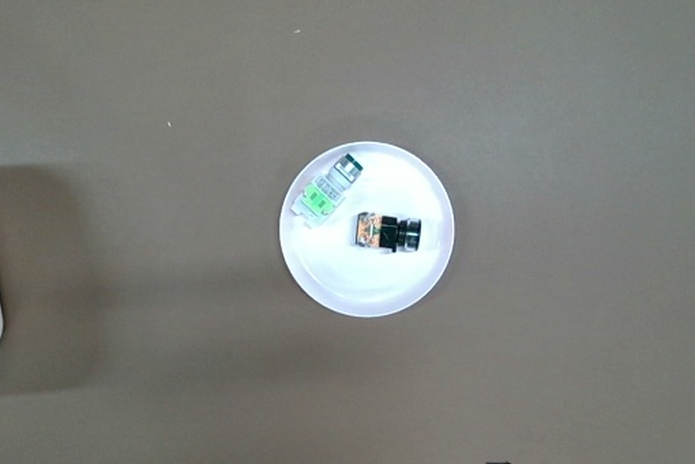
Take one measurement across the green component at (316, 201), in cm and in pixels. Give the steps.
Physical size ~ 3.5 cm
Opposite edges: (305, 189), (329, 214)
Size in pixels = sqrt((329 - 305)**2 + (214 - 189)**2) = 35 px
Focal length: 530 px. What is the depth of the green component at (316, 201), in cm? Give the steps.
Distance from the camera = focal length * physical size / size in pixels = 530 * 3.5 / 35 = 53.0 cm
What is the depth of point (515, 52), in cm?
54.4
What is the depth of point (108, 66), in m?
0.555
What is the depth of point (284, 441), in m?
0.612
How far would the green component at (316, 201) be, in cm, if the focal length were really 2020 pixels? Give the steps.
Distance from the camera = focal length * physical size / size in pixels = 2020 * 3.5 / 35 = 202.0 cm
